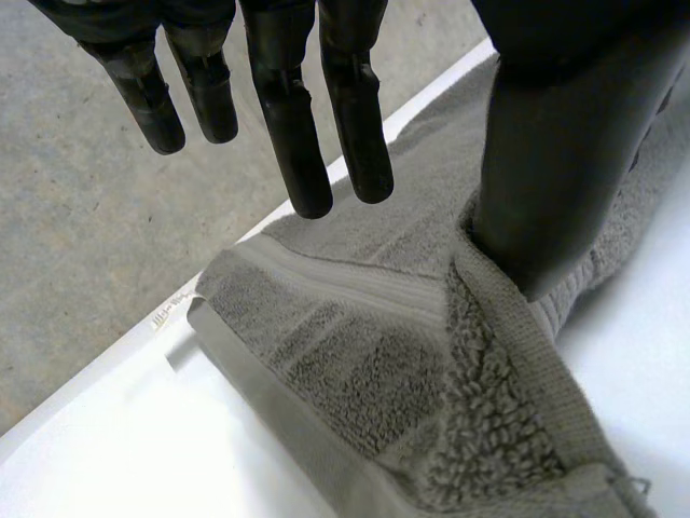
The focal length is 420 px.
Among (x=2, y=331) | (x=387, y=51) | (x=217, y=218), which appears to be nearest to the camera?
(x=2, y=331)

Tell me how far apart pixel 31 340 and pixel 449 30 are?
2.914 feet

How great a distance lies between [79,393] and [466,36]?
3.036 feet

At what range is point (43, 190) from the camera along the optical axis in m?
0.516

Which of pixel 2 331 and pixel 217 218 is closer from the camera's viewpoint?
pixel 2 331

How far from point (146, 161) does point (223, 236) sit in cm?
14.7

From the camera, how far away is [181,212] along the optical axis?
602mm

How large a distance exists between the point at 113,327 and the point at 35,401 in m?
0.122

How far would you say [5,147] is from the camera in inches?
19.50

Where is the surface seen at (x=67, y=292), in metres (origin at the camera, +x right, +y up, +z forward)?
(-0.355, -0.039, 0.534)

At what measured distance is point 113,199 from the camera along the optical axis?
1.825ft

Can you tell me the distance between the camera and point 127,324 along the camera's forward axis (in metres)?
0.571

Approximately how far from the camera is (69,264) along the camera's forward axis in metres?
0.534

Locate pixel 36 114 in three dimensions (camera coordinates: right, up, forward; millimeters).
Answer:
(-376, 179, 509)

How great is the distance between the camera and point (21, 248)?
0.507 meters

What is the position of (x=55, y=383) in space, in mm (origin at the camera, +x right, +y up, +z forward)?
(-368, -153, 531)

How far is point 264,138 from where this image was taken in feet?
2.169

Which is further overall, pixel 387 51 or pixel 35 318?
pixel 387 51

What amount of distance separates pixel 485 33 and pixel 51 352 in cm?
97.8

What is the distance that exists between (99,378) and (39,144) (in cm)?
29.4

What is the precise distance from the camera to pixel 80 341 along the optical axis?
1.782ft

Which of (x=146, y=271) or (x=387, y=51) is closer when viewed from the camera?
(x=146, y=271)

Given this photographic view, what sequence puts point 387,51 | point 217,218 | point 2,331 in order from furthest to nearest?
point 387,51 > point 217,218 > point 2,331
